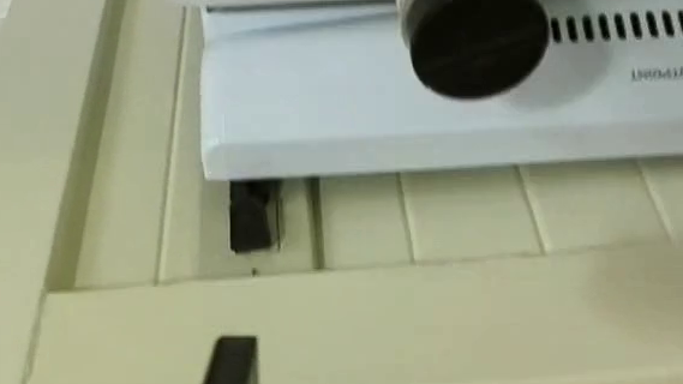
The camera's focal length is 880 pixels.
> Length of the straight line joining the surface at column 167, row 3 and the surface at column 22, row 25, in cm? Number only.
13.1
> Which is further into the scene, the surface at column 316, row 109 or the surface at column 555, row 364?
surface at column 316, row 109
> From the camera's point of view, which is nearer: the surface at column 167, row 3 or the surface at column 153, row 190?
surface at column 153, row 190
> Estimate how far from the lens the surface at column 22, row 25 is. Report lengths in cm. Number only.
78.6
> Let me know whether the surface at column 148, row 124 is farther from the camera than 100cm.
No
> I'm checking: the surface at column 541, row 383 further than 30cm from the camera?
Yes
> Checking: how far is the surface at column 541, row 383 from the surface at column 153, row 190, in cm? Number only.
31.3
